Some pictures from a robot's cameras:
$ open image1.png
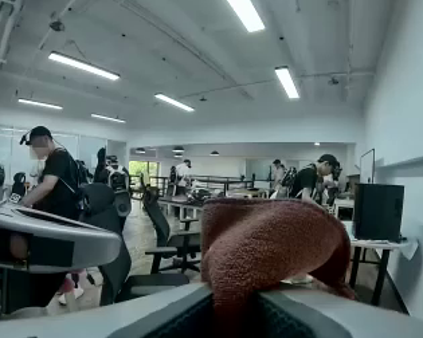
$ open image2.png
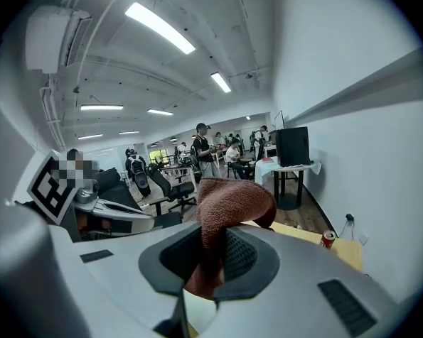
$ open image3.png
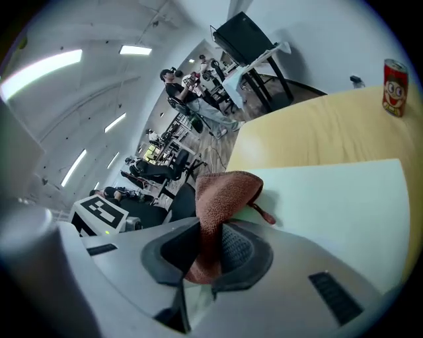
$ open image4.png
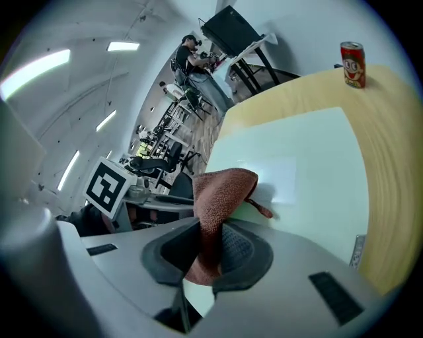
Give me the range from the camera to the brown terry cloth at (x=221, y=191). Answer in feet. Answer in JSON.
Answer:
{"estimate_ft": 0.3}
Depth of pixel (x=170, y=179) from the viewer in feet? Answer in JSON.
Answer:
{"estimate_ft": 8.9}
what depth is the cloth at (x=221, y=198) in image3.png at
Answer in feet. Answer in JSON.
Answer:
{"estimate_ft": 0.3}
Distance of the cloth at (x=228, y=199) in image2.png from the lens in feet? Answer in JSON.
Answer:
{"estimate_ft": 0.3}
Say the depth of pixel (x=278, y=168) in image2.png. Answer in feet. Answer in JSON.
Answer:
{"estimate_ft": 4.3}
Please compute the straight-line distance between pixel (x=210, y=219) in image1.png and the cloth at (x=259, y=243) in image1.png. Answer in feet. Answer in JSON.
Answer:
{"estimate_ft": 0.1}
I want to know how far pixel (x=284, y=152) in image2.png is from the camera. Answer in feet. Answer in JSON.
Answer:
{"estimate_ft": 4.0}
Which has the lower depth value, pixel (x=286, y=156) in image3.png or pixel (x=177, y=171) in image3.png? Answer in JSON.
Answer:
{"estimate": "pixel (x=286, y=156) in image3.png"}
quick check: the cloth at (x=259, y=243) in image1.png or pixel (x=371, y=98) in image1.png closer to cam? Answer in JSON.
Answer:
{"estimate": "cloth at (x=259, y=243) in image1.png"}
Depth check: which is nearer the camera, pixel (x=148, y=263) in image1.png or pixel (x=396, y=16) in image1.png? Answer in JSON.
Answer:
{"estimate": "pixel (x=396, y=16) in image1.png"}
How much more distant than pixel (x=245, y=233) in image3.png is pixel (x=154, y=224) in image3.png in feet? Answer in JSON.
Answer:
{"estimate_ft": 2.6}
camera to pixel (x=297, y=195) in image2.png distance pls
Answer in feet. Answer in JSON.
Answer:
{"estimate_ft": 4.9}
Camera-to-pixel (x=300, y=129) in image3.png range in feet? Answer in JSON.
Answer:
{"estimate_ft": 0.5}
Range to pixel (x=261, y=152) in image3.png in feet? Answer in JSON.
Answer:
{"estimate_ft": 0.7}
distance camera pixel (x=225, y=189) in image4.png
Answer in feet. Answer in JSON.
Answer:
{"estimate_ft": 0.3}
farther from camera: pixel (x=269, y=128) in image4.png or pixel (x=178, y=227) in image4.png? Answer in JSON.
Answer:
{"estimate": "pixel (x=269, y=128) in image4.png"}
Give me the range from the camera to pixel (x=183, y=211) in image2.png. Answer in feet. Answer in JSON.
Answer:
{"estimate_ft": 6.8}
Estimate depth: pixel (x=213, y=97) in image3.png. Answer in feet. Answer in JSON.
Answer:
{"estimate_ft": 7.2}
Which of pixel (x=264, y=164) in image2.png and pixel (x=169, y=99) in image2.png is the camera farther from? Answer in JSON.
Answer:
{"estimate": "pixel (x=169, y=99) in image2.png"}
